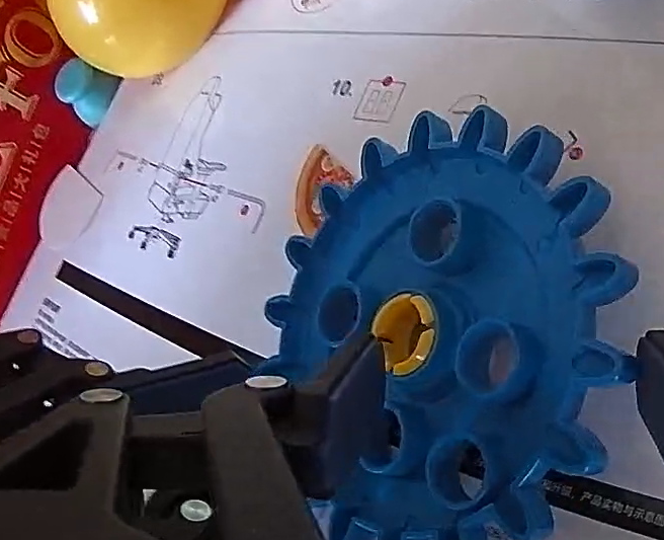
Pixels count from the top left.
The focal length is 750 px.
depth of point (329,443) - 106 millimetres
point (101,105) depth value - 392 millimetres
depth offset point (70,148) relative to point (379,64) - 162 millimetres
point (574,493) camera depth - 176 millimetres
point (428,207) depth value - 169 millimetres
